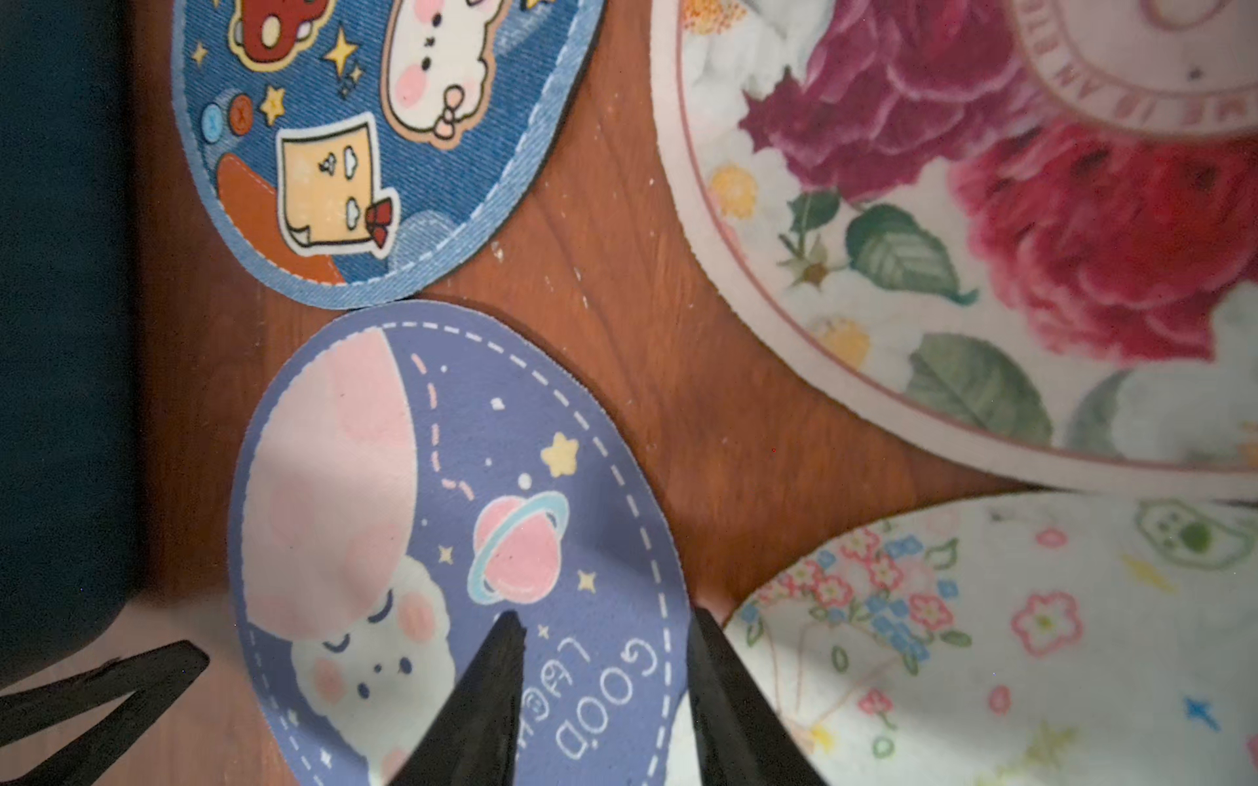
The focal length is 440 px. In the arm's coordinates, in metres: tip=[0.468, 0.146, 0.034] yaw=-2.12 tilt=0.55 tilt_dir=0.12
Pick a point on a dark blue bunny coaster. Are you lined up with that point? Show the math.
Dark blue bunny coaster: at (443, 495)
Going straight down, the gripper lands at: (636, 599)
Offset right in the image ≈ -0.062 m
Offset up in the image ≈ 0.018 m
Image right, in the arm's axes = (cos(yaw), sin(yaw)) = (cos(-2.12), sin(-2.12)) = (-0.522, -0.853)
Image up, in the arm's axes = (-sin(yaw), cos(yaw)) = (0.853, -0.522)
Move = offset right × image right + offset up × image up = -0.062 × (-0.522, -0.853) + 0.018 × (0.853, -0.522) = (0.048, 0.043) m
Target = tip + move = (0.468, 0.146) + (0.048, 0.043) = (0.516, 0.189) m
Distance to move = √(0.048² + 0.043²) = 0.064 m
Lined up (within 0.02 m)? 0.064 ≥ 0.02, so no
